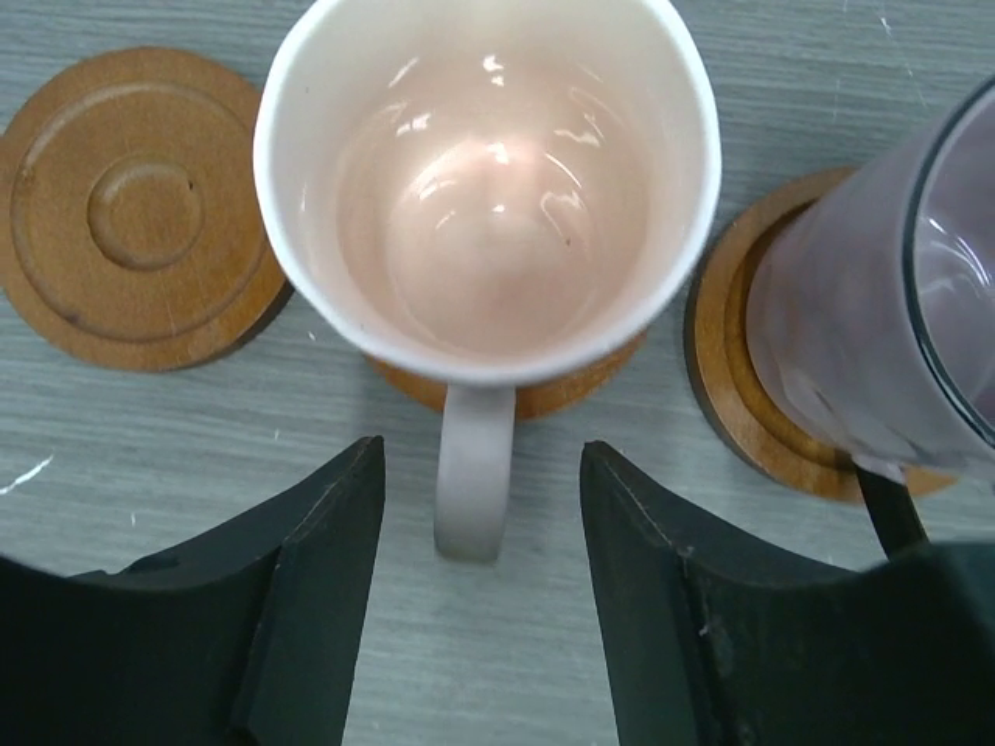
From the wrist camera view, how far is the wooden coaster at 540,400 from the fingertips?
About 51 millimetres from the wooden coaster at 540,400.

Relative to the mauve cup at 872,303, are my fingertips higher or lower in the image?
The fingertips are lower in the image.

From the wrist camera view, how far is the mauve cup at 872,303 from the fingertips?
About 90 millimetres from the mauve cup at 872,303.

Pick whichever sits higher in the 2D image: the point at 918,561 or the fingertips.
The fingertips are higher in the 2D image.

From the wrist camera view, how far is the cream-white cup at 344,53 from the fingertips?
About 91 millimetres from the cream-white cup at 344,53.

